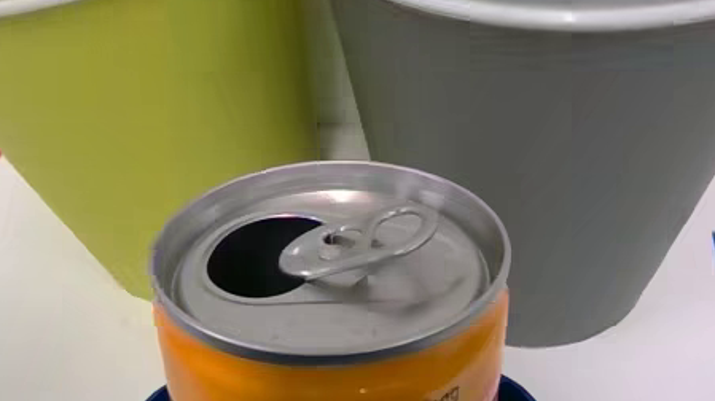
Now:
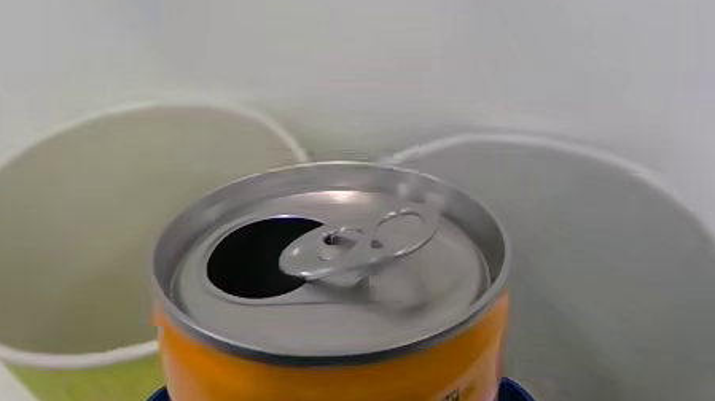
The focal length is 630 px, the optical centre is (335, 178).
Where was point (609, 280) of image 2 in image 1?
out of view
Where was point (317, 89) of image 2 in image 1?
out of view
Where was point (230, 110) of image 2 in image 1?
out of view
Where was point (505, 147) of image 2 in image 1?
out of view
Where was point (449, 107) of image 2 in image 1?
out of view
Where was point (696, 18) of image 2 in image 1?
out of view
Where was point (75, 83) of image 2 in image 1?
out of view
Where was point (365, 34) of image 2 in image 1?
out of view
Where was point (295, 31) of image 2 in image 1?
out of view
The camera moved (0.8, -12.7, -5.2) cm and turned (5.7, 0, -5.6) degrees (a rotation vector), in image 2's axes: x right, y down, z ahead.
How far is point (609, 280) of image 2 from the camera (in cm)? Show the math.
Same point in image 1: out of view, so can't triangulate
Depth ≈ 38.2 cm
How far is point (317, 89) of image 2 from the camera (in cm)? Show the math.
Same point in image 1: out of view, so can't triangulate
Depth ≈ 39.3 cm
